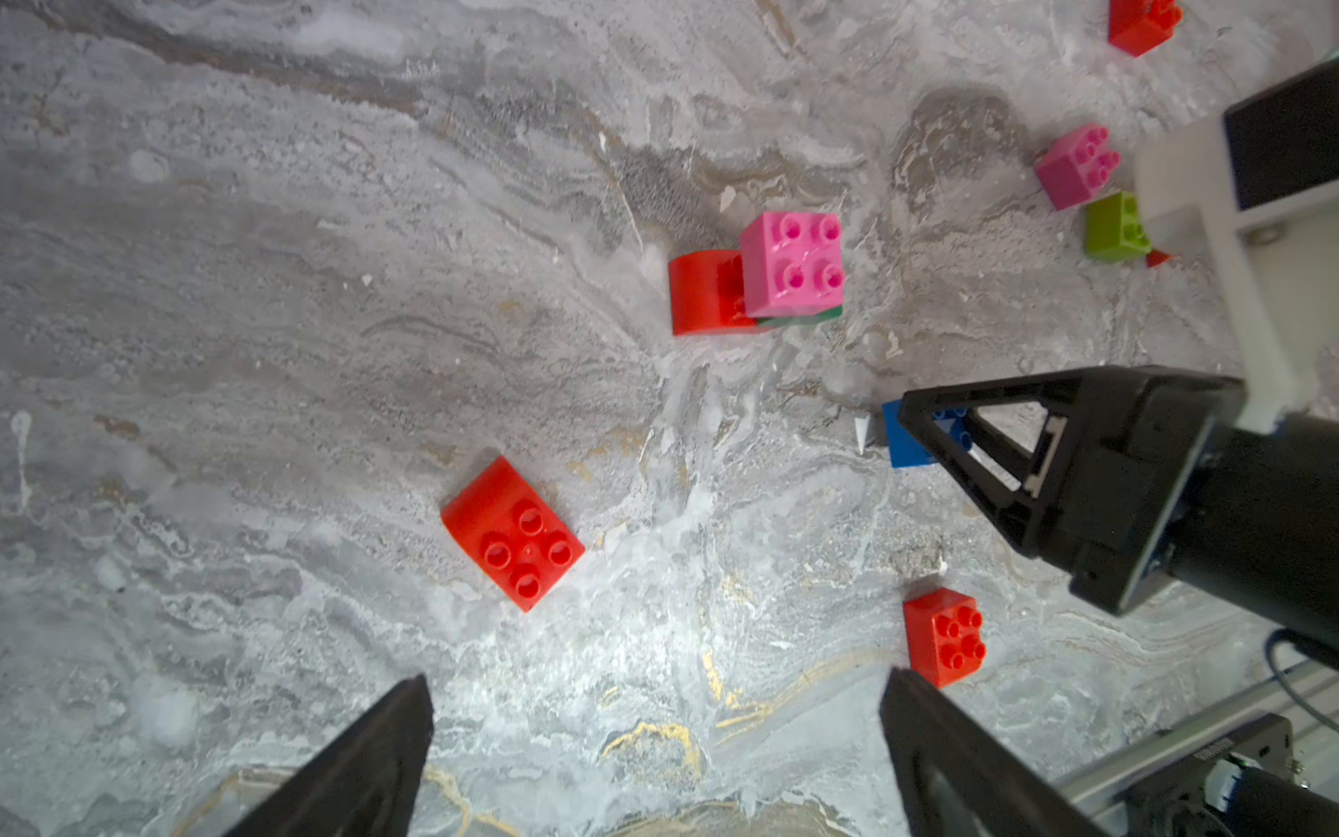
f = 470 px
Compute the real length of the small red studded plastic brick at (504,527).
approximately 4.7 cm
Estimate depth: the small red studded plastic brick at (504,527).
approximately 17.2 cm
